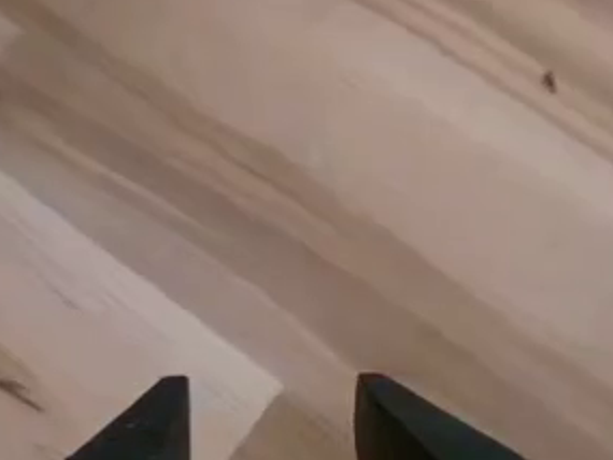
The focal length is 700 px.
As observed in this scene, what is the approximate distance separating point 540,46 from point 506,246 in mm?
58

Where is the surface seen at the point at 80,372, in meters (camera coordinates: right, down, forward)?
(-0.069, 0.043, 0.202)

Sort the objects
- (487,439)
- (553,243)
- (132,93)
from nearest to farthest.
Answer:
(487,439)
(553,243)
(132,93)

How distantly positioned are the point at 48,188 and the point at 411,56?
119 mm

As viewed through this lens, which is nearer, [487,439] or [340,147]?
[487,439]

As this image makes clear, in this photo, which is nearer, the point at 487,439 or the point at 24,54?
the point at 487,439

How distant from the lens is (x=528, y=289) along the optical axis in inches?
7.65

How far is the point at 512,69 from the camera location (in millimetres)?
209

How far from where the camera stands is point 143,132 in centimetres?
21.9

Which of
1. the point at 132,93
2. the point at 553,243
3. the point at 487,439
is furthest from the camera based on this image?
the point at 132,93

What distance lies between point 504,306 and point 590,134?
0.172 ft

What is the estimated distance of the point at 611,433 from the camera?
0.184 meters

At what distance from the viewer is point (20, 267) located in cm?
21.3

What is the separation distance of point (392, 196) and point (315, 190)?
2.2 centimetres

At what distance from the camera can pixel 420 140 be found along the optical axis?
208 mm

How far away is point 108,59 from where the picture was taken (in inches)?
8.92

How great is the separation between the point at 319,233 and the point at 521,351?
0.206ft

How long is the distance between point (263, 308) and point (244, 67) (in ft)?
0.248

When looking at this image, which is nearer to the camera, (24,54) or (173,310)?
(173,310)

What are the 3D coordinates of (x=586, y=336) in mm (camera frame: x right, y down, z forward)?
(72, 28, 190)

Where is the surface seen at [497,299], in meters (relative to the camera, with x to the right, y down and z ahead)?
(0.051, 0.019, 0.195)

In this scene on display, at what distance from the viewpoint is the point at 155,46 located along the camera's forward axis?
225 millimetres

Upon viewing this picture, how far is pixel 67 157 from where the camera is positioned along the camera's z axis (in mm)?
220
